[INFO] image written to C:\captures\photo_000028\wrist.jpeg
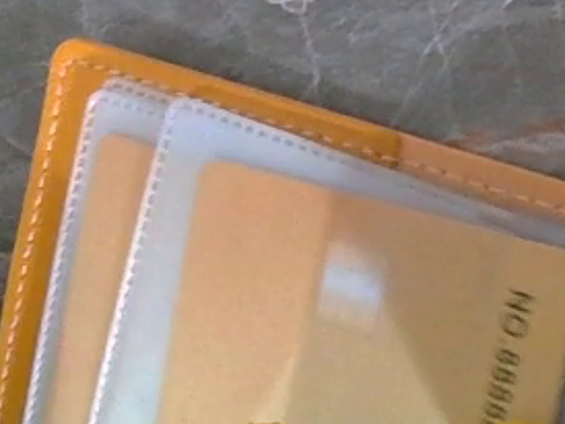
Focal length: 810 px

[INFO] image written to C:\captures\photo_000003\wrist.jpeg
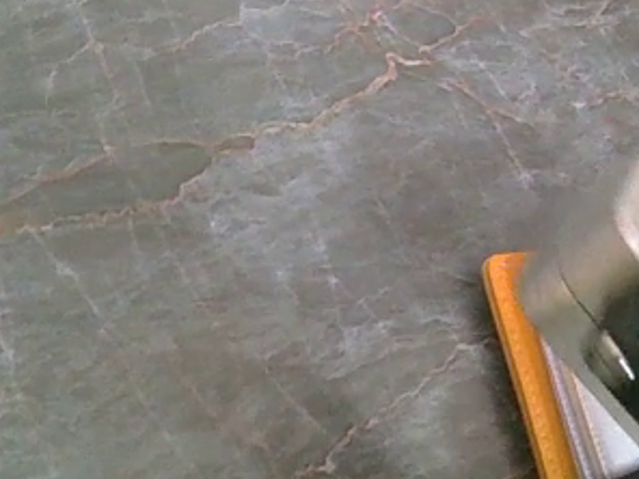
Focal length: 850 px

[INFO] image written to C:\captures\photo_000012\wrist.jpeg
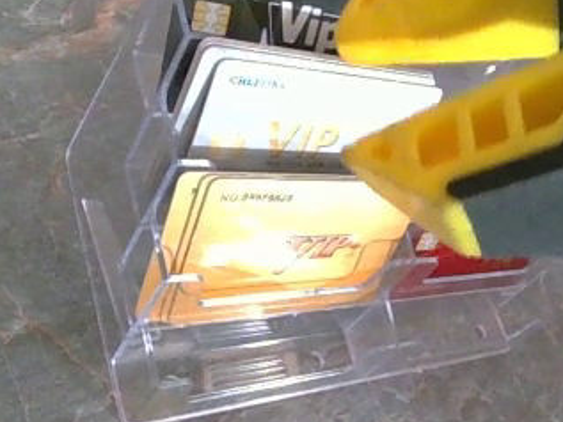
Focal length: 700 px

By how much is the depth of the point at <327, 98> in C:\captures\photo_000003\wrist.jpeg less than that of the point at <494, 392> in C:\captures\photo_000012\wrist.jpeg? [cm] 6.9 cm
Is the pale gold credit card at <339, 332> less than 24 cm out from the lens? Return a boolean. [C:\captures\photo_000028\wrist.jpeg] True
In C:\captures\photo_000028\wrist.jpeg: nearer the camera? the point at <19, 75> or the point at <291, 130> The point at <291, 130>
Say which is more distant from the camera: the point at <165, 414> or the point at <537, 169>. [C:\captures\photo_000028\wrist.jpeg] The point at <165, 414>
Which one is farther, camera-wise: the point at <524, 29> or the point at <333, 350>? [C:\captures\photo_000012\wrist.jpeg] The point at <333, 350>
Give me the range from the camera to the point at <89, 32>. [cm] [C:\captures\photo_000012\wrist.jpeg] 29.2 cm
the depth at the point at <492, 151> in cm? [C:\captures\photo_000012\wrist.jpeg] 13.9 cm
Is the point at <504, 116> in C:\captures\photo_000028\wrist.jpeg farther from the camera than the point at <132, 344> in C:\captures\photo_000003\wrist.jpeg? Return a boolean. False
